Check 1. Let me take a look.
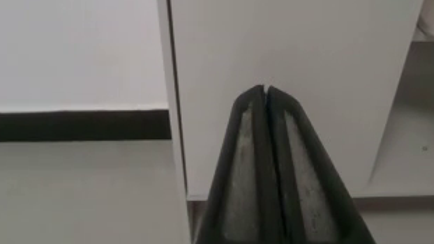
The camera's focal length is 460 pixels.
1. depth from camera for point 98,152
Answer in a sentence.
The z-distance from the camera to point 98,152 is 90.6 cm.
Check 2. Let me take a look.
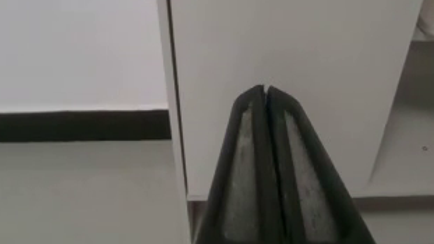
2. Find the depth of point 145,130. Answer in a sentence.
The camera is separated from point 145,130 by 91.0 cm.
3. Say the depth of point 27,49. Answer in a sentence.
The depth of point 27,49 is 80.5 cm.
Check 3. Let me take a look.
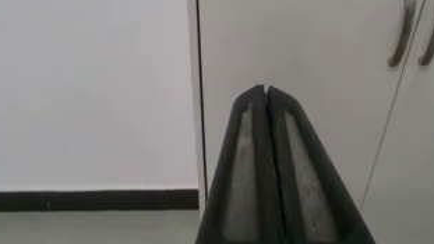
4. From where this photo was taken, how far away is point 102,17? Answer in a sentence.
The depth of point 102,17 is 82.7 cm.
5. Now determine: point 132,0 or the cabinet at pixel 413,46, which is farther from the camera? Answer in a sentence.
Between point 132,0 and the cabinet at pixel 413,46, the object deeper in the scene is point 132,0.
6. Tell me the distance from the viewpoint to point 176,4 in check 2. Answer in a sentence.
The z-distance from the camera to point 176,4 in check 2 is 43.0 cm.
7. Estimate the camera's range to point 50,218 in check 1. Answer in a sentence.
The range from the camera to point 50,218 in check 1 is 79.6 cm.
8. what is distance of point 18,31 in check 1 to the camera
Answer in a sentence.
Seen from the camera, point 18,31 in check 1 lies at a depth of 78.3 cm.
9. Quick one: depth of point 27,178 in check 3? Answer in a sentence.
The camera is separated from point 27,178 in check 3 by 110.8 cm.
